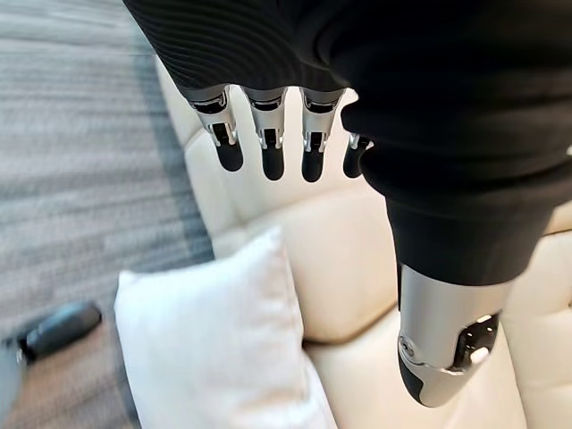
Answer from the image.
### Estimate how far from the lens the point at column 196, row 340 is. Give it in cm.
36.6 cm from the camera.

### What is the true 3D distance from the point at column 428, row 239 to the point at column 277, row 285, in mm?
I'd say 289 mm.

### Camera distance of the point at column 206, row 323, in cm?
It's about 35.8 cm away.

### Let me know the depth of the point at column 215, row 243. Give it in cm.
About 56.7 cm.

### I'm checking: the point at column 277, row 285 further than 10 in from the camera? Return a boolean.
True

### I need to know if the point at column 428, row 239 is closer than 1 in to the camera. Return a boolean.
False

